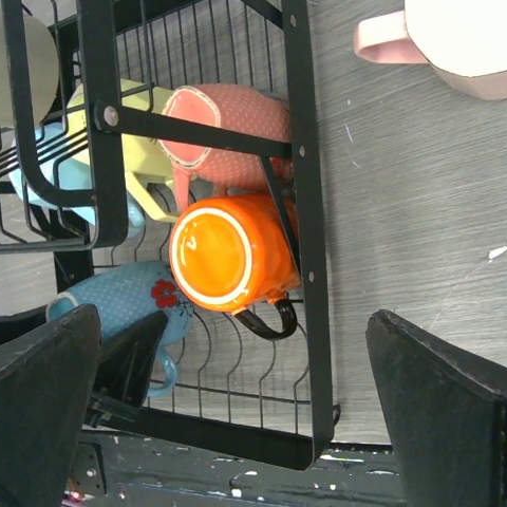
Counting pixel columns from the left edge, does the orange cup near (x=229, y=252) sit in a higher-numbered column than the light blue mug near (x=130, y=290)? yes
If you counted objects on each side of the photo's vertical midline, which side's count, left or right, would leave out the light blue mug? right
